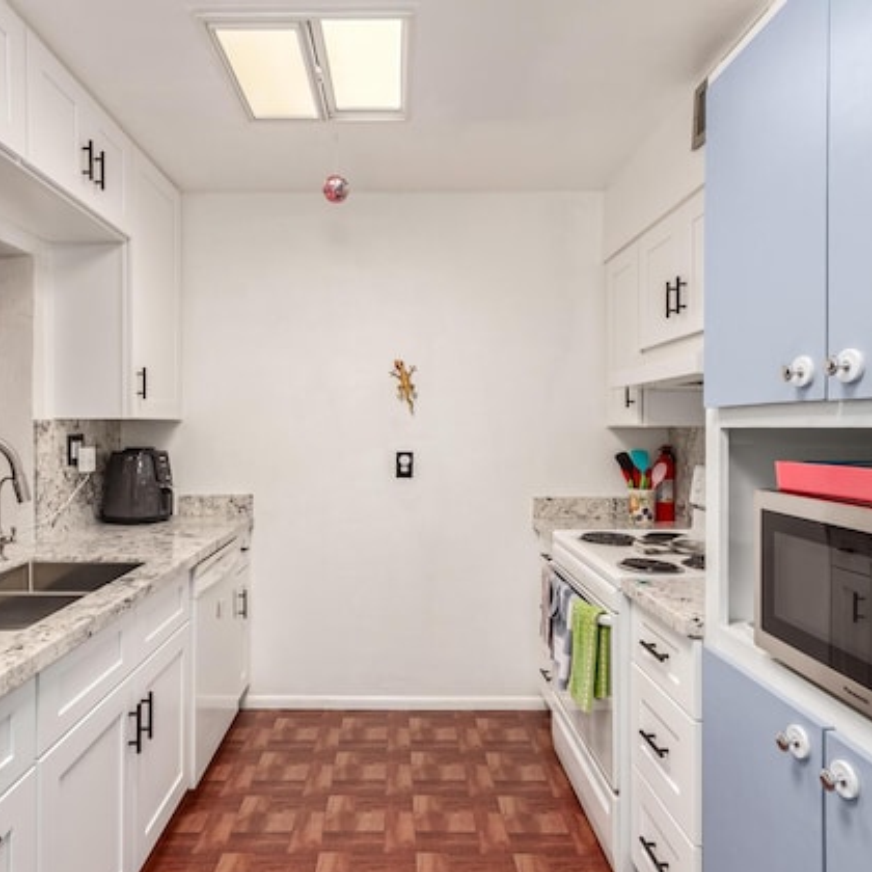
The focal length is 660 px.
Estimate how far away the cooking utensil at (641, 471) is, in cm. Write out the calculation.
Endpoints: (638, 448), (647, 488)
Actual size ≈ 19.1 cm
Size in the image = √((647 - 638)² + (488 - 448)²) = 41 px
Depth = focal length × actual size / size in the image = 660 × 19.1 / 41 = 307.5 cm
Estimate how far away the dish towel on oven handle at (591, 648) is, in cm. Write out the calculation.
Endpoints: (587, 602), (587, 711)
Actual size ≈ 33.4 cm
Size in the image = 711 - 602 = 109 px
Depth = focal length × actual size / size in the image = 660 × 33.4 / 109 = 202.2 cm
